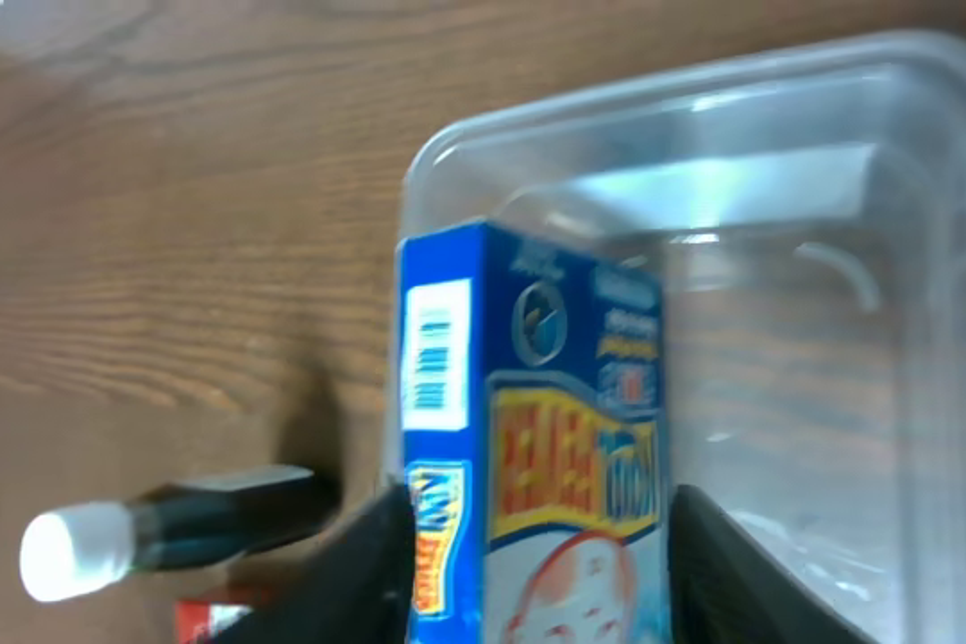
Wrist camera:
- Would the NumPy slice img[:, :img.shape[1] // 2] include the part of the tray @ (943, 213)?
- No.
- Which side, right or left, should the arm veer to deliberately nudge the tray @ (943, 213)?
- Right.
